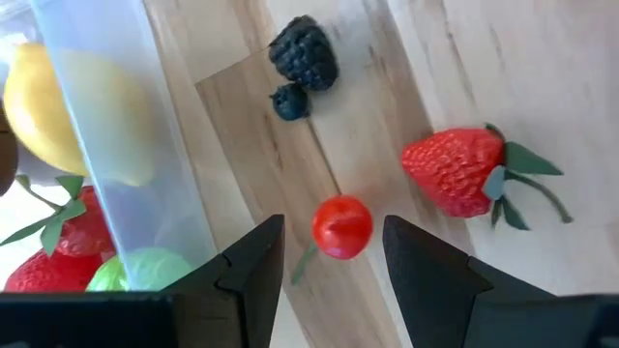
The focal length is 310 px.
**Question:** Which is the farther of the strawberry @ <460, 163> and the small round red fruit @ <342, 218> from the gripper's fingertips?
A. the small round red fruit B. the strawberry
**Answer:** B

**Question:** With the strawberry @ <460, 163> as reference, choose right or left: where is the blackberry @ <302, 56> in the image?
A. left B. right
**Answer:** A

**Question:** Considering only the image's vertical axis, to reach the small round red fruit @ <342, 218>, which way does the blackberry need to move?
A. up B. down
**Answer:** B

